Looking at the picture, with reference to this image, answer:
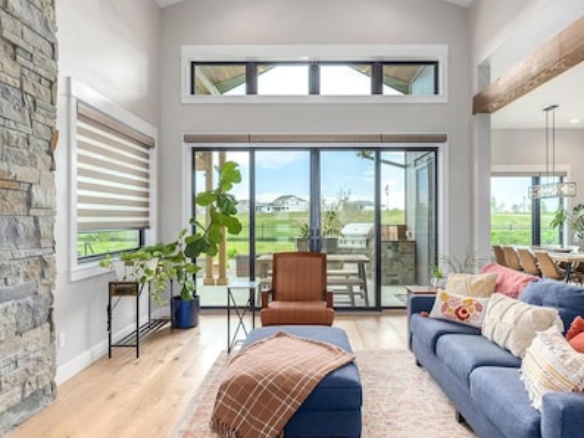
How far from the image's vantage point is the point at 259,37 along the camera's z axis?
5966 mm

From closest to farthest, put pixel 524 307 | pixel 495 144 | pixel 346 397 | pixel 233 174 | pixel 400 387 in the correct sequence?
pixel 346 397 → pixel 524 307 → pixel 400 387 → pixel 233 174 → pixel 495 144

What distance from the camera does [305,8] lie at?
5.95 m

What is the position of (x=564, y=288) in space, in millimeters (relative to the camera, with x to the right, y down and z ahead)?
(1699, 438, 2789)

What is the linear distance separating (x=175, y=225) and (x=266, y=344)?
3.53 meters

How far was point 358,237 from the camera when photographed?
20.0ft

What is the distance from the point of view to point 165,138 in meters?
6.01

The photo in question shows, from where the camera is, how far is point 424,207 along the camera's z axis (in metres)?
6.09

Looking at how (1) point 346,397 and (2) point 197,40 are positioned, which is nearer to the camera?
(1) point 346,397

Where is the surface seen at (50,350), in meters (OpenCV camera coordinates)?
(-1.66, 0.91, 3.18)

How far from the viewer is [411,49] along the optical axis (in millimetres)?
5900

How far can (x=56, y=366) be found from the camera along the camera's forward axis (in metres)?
3.36

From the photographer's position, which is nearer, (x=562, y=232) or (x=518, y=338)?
(x=518, y=338)

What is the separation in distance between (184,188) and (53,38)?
110 inches

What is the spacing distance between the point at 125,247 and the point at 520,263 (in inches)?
210

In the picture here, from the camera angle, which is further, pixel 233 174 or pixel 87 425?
pixel 233 174

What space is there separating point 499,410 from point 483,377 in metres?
0.28

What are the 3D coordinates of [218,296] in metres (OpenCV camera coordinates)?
(-0.98, 1.05, 6.18)

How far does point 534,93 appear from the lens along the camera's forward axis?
6678 mm

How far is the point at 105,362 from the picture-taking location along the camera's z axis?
13.1 ft

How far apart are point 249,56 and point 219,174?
161cm

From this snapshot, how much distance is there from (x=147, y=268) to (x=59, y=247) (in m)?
0.85

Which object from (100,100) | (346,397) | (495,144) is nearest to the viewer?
(346,397)
